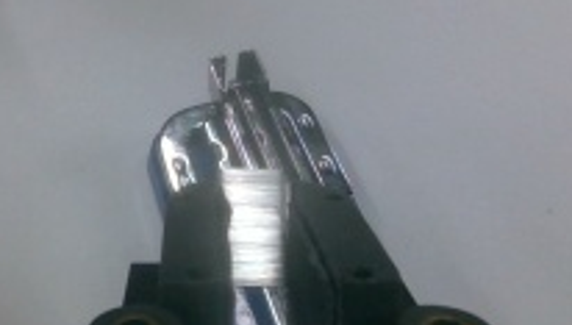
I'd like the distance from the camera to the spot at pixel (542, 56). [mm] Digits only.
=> 254
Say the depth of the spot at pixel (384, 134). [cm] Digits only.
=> 22.2
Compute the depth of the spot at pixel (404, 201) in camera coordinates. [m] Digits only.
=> 0.206
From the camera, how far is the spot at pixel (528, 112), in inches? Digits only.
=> 9.2
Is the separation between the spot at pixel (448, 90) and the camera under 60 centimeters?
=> Yes.
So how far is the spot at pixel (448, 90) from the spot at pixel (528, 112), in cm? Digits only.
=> 2.9
